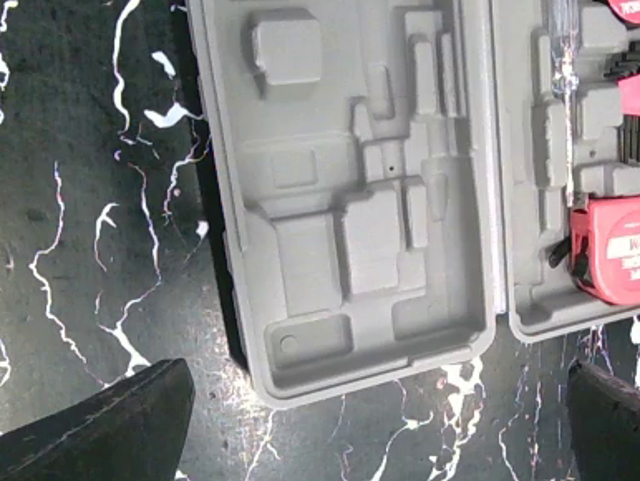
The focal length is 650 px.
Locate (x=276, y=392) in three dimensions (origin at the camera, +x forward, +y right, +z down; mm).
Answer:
(279, -19, 66)

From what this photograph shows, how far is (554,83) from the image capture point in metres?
0.319

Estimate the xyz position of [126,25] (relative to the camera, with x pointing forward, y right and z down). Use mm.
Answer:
(266, -74, -83)

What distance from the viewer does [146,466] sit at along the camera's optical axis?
0.123 meters

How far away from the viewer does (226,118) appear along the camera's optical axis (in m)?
0.257

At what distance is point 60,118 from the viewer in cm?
26.3

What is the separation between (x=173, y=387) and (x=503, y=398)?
0.253 meters

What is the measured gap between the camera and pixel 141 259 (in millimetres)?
278

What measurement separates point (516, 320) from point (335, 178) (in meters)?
0.116

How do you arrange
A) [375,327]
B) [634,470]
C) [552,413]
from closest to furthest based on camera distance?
1. [634,470]
2. [375,327]
3. [552,413]

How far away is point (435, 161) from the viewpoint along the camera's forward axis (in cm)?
30.1

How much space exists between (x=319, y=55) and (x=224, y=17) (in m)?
0.040

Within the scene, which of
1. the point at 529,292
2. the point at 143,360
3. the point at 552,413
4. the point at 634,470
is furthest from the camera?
the point at 552,413

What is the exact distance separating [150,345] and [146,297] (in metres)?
0.021

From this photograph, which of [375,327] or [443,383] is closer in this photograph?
[375,327]

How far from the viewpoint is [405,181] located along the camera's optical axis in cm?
29.5

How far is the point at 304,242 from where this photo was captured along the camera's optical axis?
0.286 m

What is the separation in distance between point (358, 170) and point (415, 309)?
72 millimetres

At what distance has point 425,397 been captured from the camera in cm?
33.1

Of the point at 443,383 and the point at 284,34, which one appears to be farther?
the point at 443,383

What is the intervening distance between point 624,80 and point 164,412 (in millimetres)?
294

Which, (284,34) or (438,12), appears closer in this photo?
(284,34)

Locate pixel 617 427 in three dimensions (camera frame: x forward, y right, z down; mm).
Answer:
(109, 53, 33)
